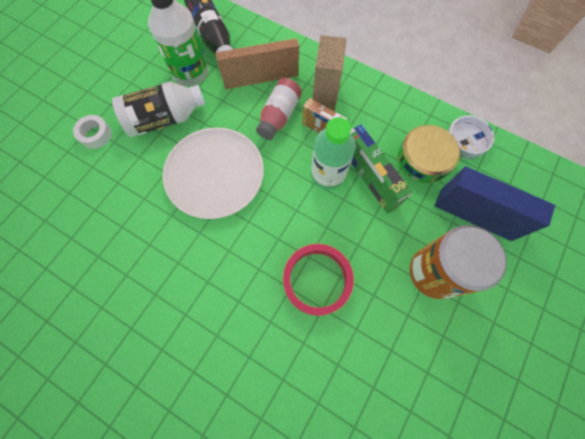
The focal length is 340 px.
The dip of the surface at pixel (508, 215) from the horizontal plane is 90 deg.
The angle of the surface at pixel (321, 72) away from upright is 1 deg.
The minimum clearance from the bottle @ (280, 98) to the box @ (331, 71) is 1.9 centimetres.
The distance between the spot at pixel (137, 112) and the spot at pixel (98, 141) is 8.9 centimetres.
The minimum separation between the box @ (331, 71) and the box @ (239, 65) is 3.1 centimetres.
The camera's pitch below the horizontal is 72 deg.
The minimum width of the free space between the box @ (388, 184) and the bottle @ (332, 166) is 1.4 centimetres.
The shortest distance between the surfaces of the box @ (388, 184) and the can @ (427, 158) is 3.8 centimetres.
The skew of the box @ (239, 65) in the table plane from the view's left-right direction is 13 deg.
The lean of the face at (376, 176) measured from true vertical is 1 deg.
